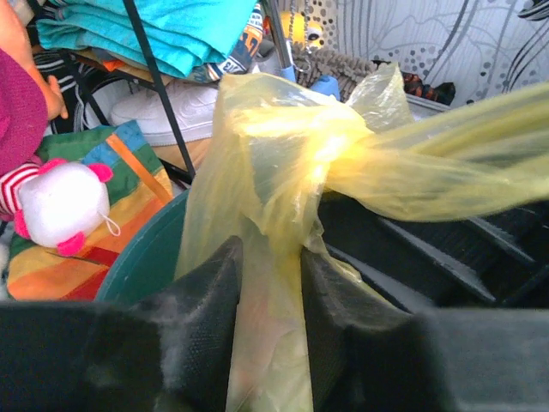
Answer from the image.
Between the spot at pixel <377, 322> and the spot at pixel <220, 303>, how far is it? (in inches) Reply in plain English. Looks like 2.1 inches.
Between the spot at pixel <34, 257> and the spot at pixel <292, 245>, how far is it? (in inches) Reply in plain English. Looks like 19.2 inches.
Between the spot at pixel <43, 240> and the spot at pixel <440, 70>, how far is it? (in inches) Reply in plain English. Looks like 30.9 inches.
